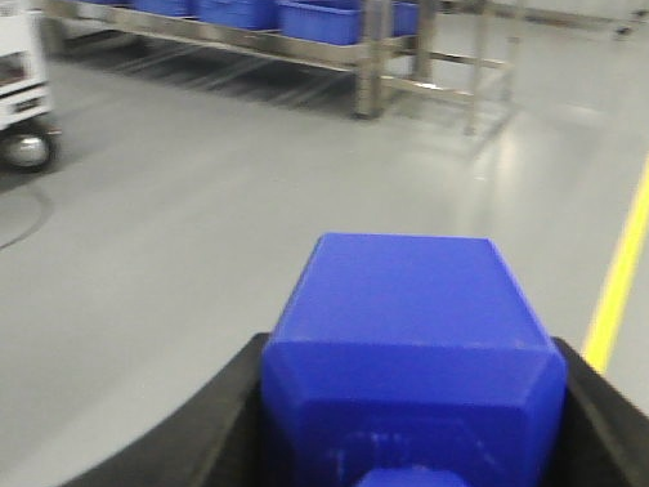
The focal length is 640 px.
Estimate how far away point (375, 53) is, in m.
2.846
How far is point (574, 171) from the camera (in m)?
2.628
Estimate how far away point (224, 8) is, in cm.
299.2
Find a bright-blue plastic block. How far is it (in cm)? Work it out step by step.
Location: (410, 356)
Opposite edges: (263, 393), (563, 393)
Size in pixels = 563 - 263 = 300 px
Actual size ≈ 4.6 cm
Distance from the camera = focal length · actual size / size in pixels = 640 · 4.6 / 300 = 9.8 cm
